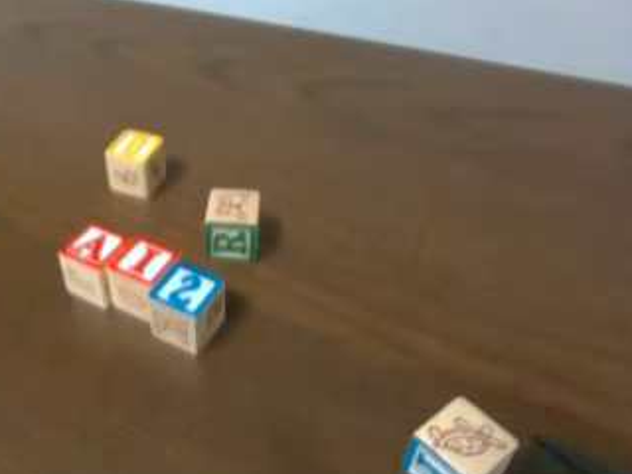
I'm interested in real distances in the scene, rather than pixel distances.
| distance from point 87,222 to point 492,208 | 10.1 inches. |
| point 50,378 camera distance | 11.9 inches. |
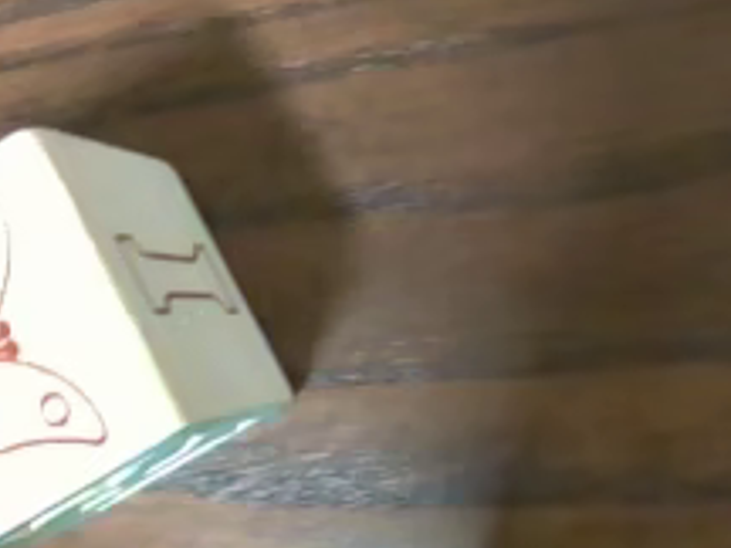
| distance from point 621,468 to point 197,201 | 2.2 inches. |
| point 455,150 camera distance | 4.7 inches. |
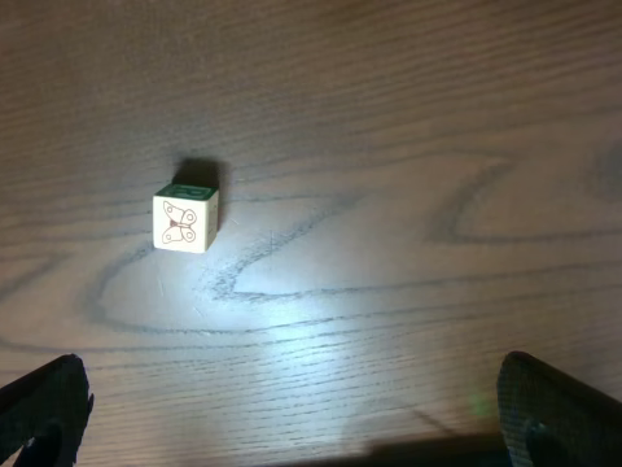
| distance from point 347,395 to point 541,261 | 6.0 inches. |
| point 347,395 camera distance | 11.7 inches. |
